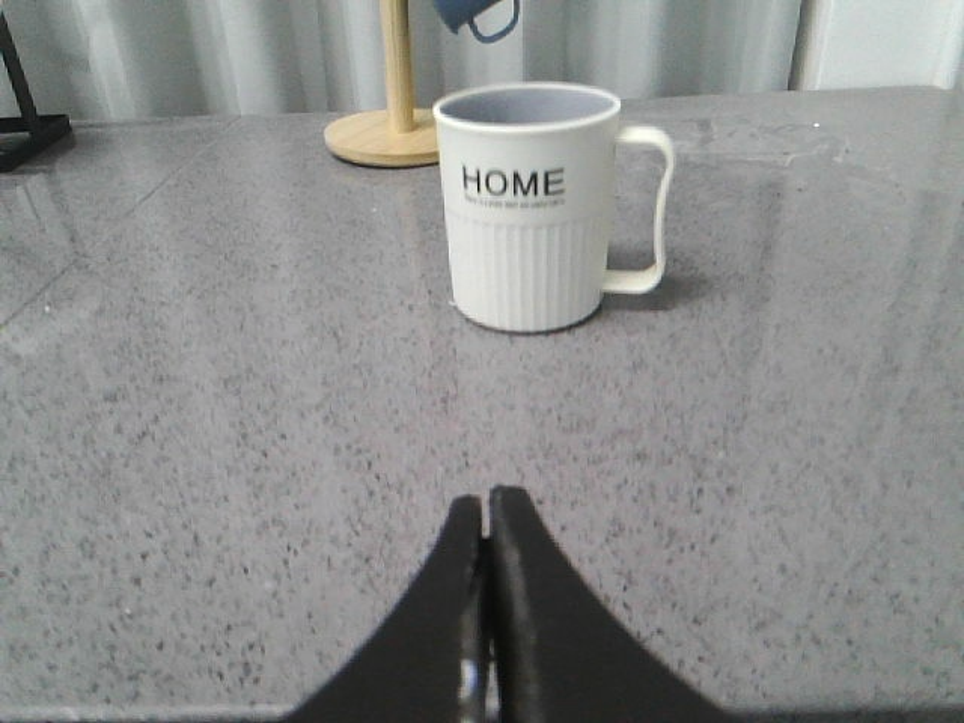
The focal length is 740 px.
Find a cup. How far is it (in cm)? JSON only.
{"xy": [527, 149], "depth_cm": 30.4}
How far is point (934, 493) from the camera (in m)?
0.255
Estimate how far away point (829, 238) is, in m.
0.434
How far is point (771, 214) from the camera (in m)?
0.468
